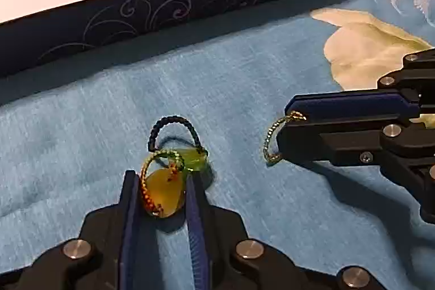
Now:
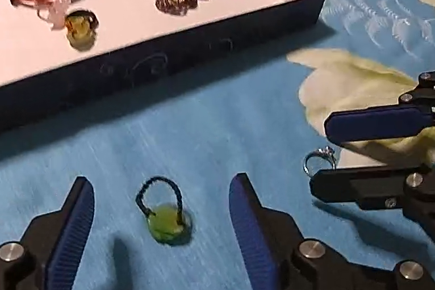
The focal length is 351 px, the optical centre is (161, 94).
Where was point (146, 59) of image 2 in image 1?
[169, 1]
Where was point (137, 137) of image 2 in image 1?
[157, 82]
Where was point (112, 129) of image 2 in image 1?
[132, 72]
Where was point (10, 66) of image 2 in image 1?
[24, 8]
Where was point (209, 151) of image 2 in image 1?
[233, 99]
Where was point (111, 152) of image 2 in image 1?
[130, 96]
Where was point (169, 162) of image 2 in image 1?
[191, 108]
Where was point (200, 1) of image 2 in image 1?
out of view
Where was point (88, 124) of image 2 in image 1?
[106, 66]
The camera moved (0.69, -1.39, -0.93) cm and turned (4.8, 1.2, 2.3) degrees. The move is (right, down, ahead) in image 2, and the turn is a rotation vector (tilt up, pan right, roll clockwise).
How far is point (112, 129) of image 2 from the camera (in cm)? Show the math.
Match in image 1: (132, 72)
Lens distortion: small
Corrected for the turn = (132, 72) rotated by (-4.8, -1.2, -2.3) degrees = (124, 103)
Parallax in y = 103 - 129 = -26 px
Pixels from centre = 103 - 94 = 9 px
Depth = (focal length × move down - pixels from centre × move ahead) / parallax = (351 × (-1.39) - 9 × (-0.93)) / (-26) = (-487.89 - (-8.37)) / (-26) = -479.52 / (-26) = 18.4 cm
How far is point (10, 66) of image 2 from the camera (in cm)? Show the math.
Match in image 1: (24, 8)
Lens distortion: too large to triangulate
Depth by eye ≈ 20.4 cm
